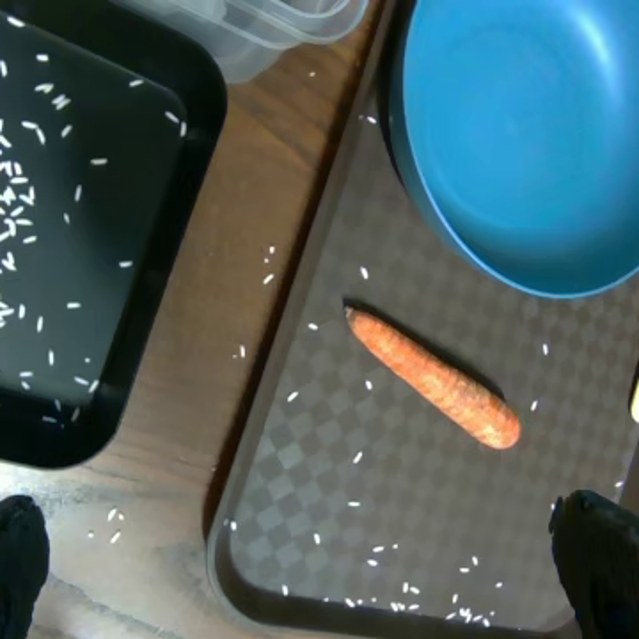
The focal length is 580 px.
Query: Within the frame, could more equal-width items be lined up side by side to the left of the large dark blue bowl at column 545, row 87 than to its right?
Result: yes
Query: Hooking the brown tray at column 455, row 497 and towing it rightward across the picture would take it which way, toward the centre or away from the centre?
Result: away from the centre
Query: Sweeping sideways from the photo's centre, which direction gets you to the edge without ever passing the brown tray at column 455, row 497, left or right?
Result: left
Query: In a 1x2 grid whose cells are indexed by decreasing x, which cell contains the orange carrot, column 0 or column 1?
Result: column 0
